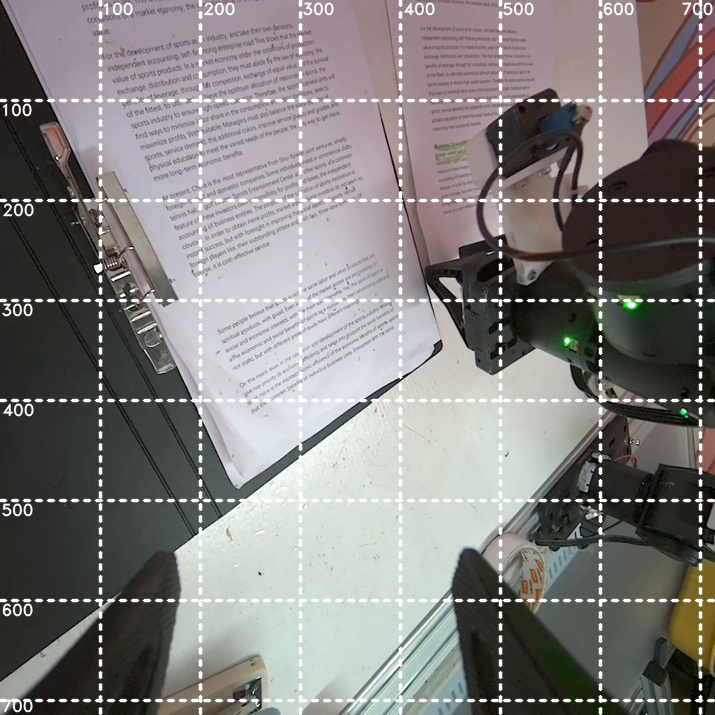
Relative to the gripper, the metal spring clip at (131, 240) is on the left.
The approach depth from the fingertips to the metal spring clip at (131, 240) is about 156mm.
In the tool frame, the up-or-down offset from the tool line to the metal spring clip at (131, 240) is 41mm up.
